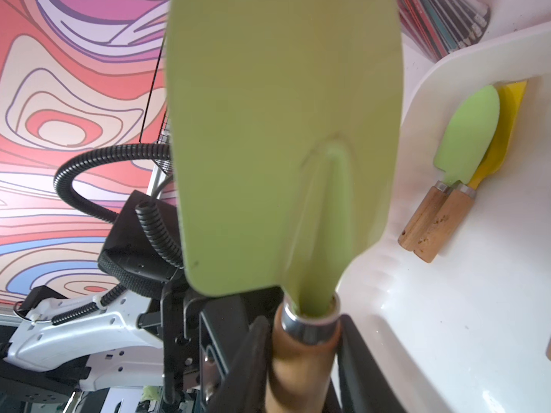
Prompt: Align with the shiny yellow scoop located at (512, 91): left or right?
Response: right

Prompt: how far up or down should you move the gripper, in its own frame, to line up on the shiny yellow scoop?
Response: 0.050 metres up

Prompt: How far past the fingertips, in the pointing direction, is the shiny yellow scoop?
Response: about 0.203 metres

